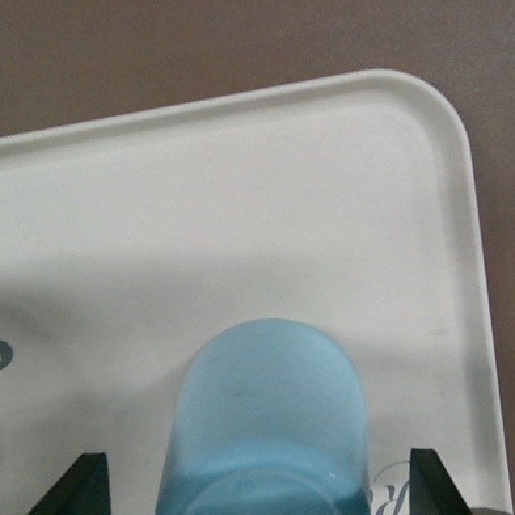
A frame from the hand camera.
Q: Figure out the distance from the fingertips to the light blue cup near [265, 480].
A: 0.046 m
